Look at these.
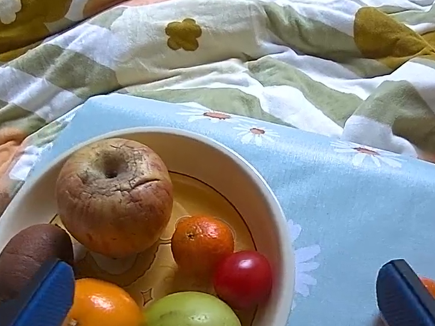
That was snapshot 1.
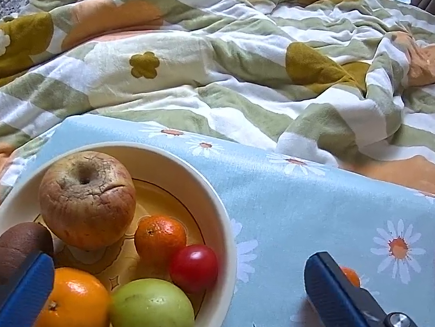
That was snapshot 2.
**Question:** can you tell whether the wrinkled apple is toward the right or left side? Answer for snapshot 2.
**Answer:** left

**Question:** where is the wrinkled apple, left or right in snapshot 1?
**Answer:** left

